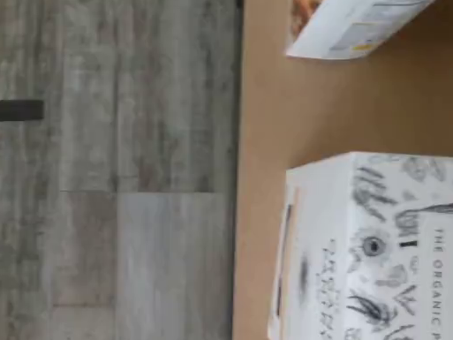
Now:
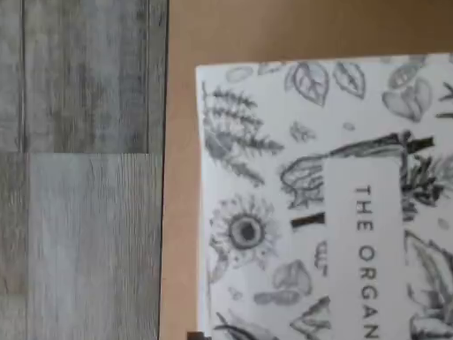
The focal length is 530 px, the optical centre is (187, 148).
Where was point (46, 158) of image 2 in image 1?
[131, 196]
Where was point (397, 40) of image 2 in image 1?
[415, 111]
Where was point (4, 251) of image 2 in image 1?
[97, 271]
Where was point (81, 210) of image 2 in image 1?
[159, 239]
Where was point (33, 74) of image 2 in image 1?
[123, 130]
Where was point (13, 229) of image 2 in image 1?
[105, 253]
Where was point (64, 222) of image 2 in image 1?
[146, 249]
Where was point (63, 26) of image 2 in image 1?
[146, 92]
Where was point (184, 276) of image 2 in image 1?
[253, 290]
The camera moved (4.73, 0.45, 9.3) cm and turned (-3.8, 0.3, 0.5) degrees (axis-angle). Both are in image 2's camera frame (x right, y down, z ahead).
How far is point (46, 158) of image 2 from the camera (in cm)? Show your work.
In image 1: (131, 196)
Lens distortion: small
With the camera's turn undone = (131, 196) rotated by (3.8, -0.3, -0.5) degrees = (129, 161)
Parallax in x = 129 - 46 = 83 px
Pixels from centre = 129 - 187 = -58 px
Depth = (focal length × move right - pixels from centre × move ahead) / parallax = (530 × 4.73 - (-58) × 9.3) / 83 = (2506.9 - (-539.4)) / 83 = 3046.3 / 83 = 36.7 cm
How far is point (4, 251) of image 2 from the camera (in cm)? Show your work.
In image 1: (97, 271)
Lens distortion: small
With the camera's turn undone = (97, 271) rotated by (3.8, -0.3, -0.5) degrees = (96, 235)
Parallax in x = 96 - 4 = 92 px
Pixels from centre = 96 - 187 = -91 px
Depth = (focal length × move right - pixels from centre × move ahead) / parallax = (530 × 4.73 - (-91) × 9.3) / 92 = (2506.9 - (-846.3)) / 92 = 3353.2 / 92 = 36.4 cm
